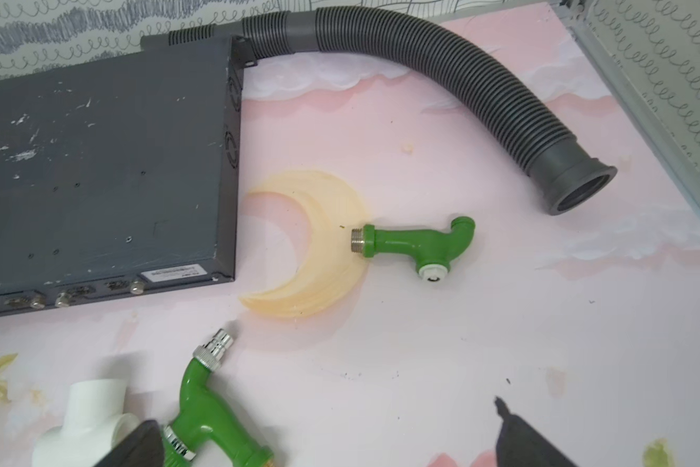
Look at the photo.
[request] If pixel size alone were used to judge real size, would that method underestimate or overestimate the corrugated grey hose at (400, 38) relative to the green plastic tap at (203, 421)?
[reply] Underestimate
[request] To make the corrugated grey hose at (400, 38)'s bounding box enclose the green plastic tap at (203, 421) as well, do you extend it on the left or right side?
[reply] Left
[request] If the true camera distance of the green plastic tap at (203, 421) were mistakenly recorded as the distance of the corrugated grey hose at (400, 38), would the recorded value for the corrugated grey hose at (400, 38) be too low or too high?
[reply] Too low
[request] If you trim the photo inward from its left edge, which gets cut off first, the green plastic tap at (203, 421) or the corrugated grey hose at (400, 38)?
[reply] The green plastic tap
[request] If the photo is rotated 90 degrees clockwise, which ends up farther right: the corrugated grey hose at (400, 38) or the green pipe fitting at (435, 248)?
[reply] The corrugated grey hose
